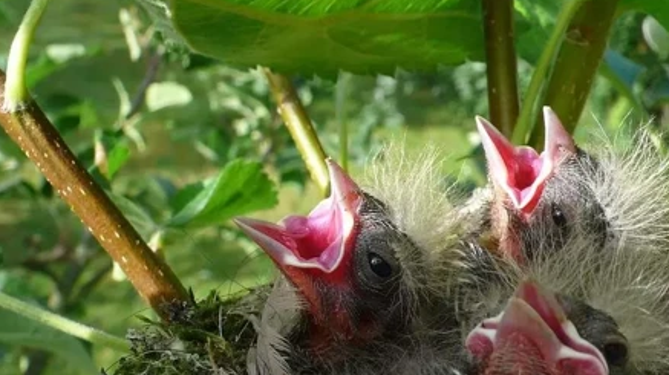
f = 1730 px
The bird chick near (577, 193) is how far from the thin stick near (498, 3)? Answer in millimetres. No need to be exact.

34

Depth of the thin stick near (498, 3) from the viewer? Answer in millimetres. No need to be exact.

214

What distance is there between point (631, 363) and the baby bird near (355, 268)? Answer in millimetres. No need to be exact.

38

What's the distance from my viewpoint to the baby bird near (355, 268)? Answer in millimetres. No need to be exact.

226

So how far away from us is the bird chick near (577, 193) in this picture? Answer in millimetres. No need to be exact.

236

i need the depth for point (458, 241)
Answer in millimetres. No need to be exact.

244

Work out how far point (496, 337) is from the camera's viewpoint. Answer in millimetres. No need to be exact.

205

